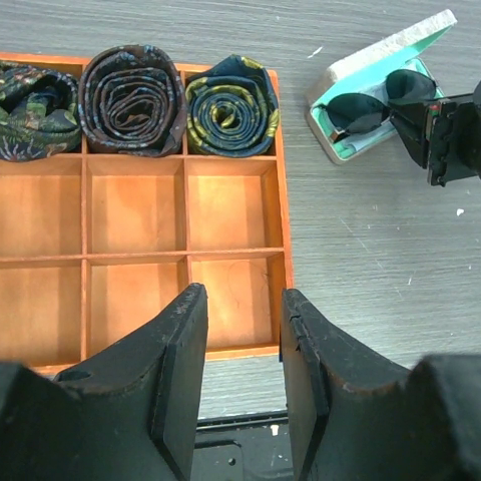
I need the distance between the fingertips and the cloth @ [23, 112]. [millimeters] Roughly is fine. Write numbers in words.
Two hundred sixty millimetres
